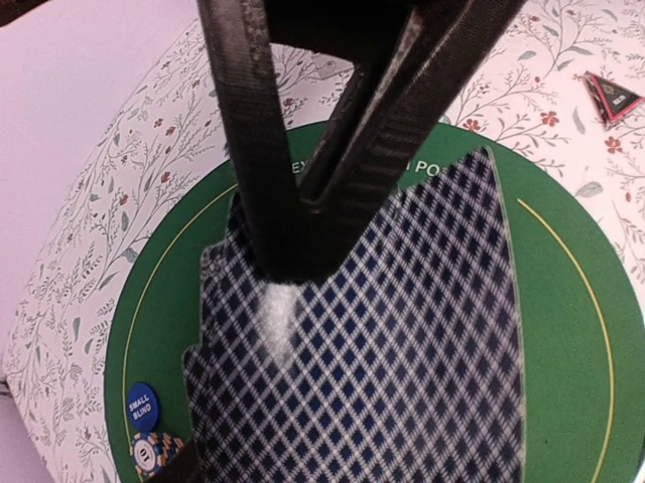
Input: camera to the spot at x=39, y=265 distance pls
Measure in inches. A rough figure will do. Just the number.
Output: 17
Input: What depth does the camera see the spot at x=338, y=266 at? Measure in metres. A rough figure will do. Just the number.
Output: 0.06
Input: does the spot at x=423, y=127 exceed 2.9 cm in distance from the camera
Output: yes
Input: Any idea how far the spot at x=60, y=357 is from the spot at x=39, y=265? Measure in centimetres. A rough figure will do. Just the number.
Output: 18
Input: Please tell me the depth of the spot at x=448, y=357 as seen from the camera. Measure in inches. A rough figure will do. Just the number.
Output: 2
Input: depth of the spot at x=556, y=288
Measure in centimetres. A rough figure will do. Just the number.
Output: 20
